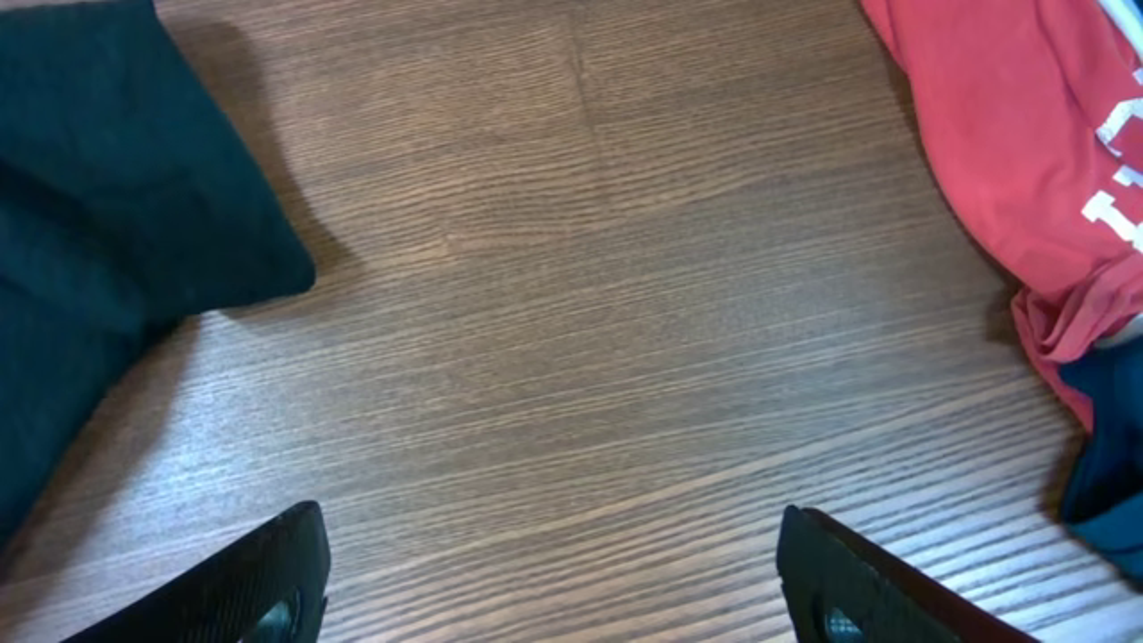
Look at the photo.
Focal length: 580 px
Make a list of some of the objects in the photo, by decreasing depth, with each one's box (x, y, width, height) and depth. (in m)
- red shirt: [863, 0, 280, 427], 0.262 m
- dark teal cloth: [1061, 339, 82, 243], 0.253 m
- dark teal cloth: [0, 0, 314, 545], 0.239 m

